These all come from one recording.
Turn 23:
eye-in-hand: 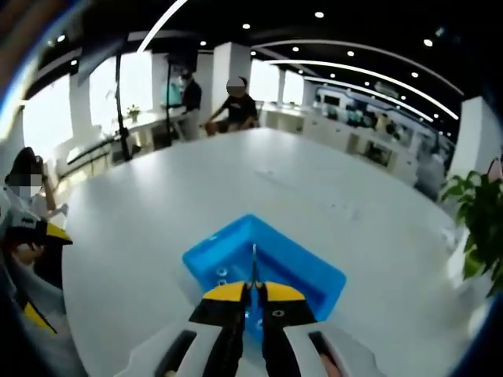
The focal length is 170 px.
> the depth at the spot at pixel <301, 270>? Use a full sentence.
From the lens, the spot at pixel <301, 270> is about 21.0 centimeters away.
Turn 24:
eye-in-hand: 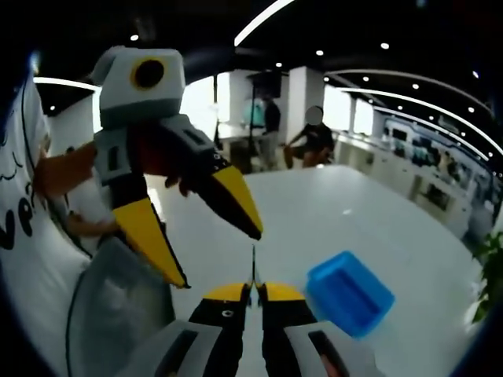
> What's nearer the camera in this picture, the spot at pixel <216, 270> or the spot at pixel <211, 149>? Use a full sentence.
The nearer to the camera, of the spot at pixel <216, 270> and the spot at pixel <211, 149>, is the spot at pixel <211, 149>.
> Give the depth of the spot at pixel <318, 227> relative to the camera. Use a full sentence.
The distance between the lens and the spot at pixel <318, 227> is 48.2 centimeters.
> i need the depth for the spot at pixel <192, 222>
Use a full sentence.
The camera depth at the spot at pixel <192, 222> is 48.9 centimeters.
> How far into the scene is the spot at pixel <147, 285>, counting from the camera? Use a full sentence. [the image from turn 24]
The estimated depth of the spot at pixel <147, 285> from the camera is 25.8 centimeters.
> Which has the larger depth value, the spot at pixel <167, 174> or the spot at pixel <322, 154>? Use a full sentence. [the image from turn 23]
Of the pair the spot at pixel <167, 174> and the spot at pixel <322, 154>, the one farther out is the spot at pixel <322, 154>.
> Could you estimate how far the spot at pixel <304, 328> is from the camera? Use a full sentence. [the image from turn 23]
From the lens, the spot at pixel <304, 328> is about 5.1 centimeters away.
